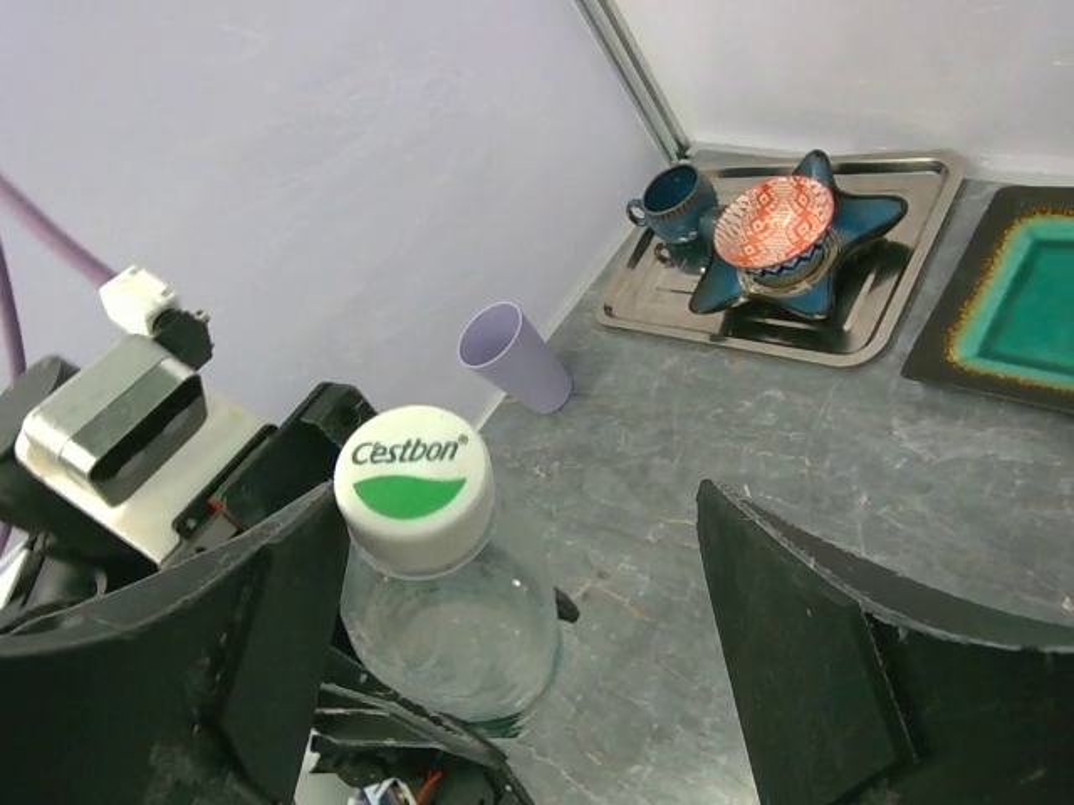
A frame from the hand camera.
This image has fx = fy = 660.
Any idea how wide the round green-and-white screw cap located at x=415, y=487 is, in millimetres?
About 31mm.
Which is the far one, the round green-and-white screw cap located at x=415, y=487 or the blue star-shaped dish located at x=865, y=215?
The blue star-shaped dish is further.
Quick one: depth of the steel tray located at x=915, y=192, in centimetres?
The camera is 64.7cm from the steel tray located at x=915, y=192.
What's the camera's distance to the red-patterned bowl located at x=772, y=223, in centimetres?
Roughly 68.8cm from the viewpoint.
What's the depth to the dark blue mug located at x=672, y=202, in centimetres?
Close to 79.5cm.
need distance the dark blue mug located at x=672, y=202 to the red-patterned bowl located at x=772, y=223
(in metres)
Estimated: 0.147m.
